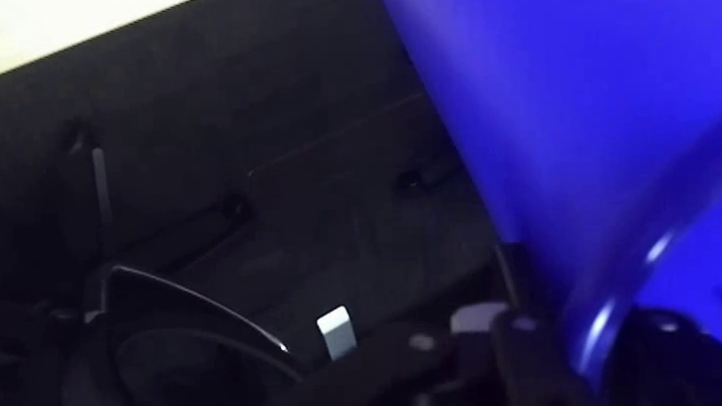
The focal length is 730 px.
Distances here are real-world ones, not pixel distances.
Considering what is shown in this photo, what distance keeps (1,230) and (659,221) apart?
1.495m

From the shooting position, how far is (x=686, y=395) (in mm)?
97

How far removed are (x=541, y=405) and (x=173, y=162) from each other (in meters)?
1.444

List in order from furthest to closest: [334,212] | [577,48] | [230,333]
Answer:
[334,212] → [230,333] → [577,48]

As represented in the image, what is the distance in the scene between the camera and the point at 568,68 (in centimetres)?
14.2

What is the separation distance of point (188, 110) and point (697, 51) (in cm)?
136.1

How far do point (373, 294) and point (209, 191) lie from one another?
65.4 centimetres

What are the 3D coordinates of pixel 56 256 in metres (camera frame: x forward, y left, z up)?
(1.496, 0.595, -0.105)

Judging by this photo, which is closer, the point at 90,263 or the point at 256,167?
the point at 90,263

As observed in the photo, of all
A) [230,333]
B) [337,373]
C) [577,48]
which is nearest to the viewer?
[337,373]

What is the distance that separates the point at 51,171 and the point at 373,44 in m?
0.658

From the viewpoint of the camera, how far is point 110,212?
4.484ft

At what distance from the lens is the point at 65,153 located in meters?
1.372

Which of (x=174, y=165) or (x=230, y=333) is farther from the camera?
(x=174, y=165)

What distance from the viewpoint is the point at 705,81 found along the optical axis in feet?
0.384

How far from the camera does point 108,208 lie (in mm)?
1358

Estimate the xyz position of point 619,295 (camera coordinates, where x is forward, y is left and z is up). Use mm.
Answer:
(117, -42, -15)

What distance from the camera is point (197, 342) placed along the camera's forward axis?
3.817 feet

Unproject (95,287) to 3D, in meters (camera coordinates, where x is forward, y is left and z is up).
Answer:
(1.112, 0.387, -0.124)

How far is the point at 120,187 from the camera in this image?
4.807 feet

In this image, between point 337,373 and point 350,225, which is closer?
point 337,373

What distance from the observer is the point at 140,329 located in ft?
3.502

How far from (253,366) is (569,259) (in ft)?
3.730
